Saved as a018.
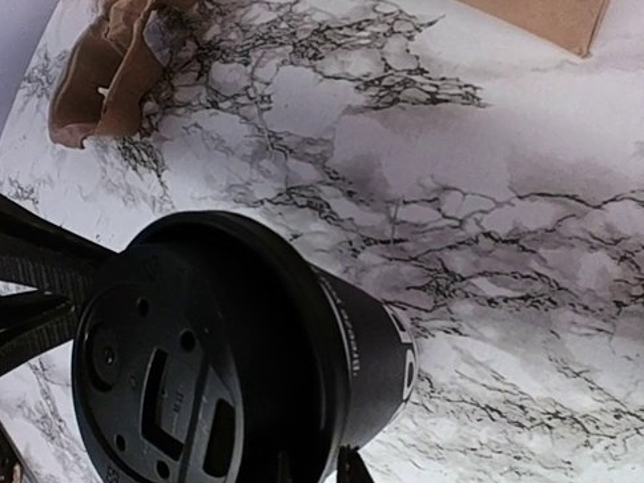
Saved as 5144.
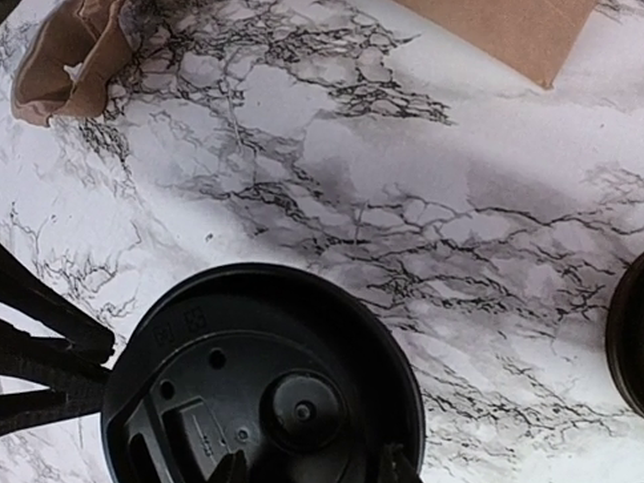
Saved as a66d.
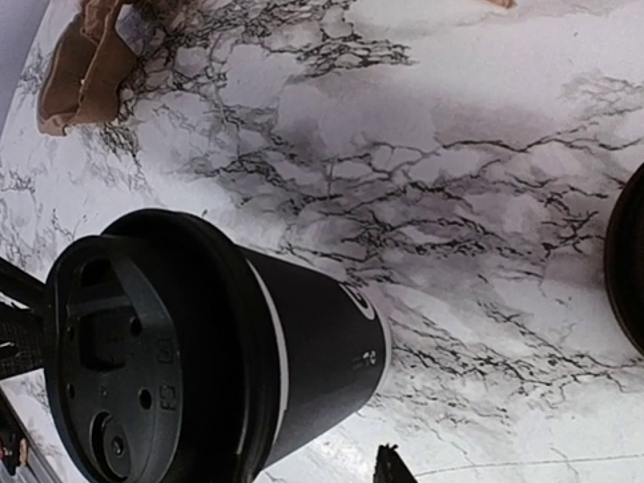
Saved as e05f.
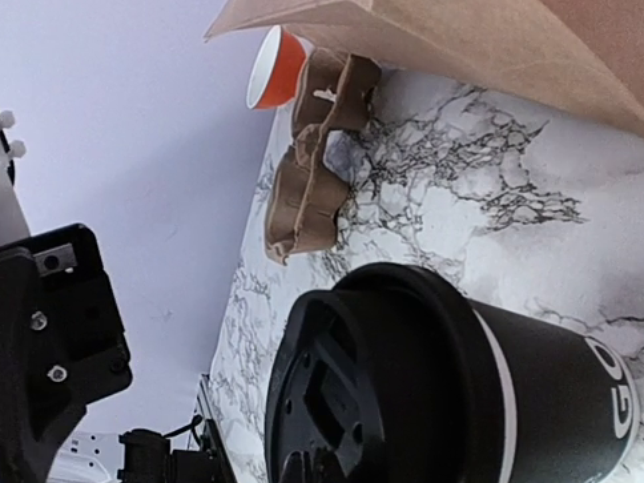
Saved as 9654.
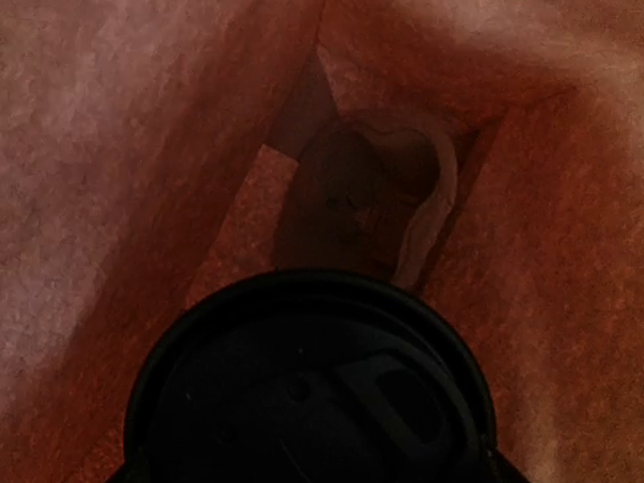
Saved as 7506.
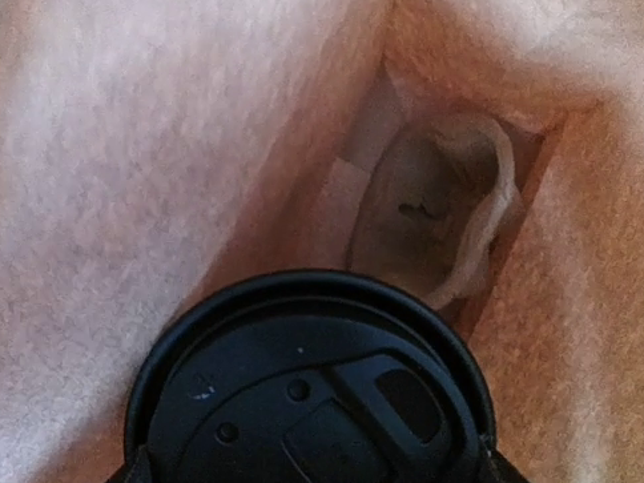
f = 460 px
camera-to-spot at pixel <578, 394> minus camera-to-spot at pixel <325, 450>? Approximately 51 millimeters
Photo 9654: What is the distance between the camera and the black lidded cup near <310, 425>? Approximately 86 millimeters
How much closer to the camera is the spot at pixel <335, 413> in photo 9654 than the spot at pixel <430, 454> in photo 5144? 109 millimeters
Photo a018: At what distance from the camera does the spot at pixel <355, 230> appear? Approximately 218 millimeters
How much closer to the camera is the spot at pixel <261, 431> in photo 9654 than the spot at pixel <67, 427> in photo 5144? 179 millimeters
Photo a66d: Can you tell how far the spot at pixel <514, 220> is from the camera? Approximately 175 millimeters
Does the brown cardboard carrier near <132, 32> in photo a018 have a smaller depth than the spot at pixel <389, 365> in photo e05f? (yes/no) No
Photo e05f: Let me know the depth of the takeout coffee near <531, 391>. Approximately 95 millimeters
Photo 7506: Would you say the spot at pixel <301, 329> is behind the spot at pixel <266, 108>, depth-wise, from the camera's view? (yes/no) No
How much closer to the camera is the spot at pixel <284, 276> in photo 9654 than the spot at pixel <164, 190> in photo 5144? 173 millimeters
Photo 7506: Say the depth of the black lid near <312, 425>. Approximately 85 millimeters
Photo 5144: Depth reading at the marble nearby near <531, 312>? Approximately 193 millimeters
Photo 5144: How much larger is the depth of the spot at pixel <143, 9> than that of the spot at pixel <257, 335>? Approximately 212 millimeters
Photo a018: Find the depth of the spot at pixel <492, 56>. Approximately 199 millimeters
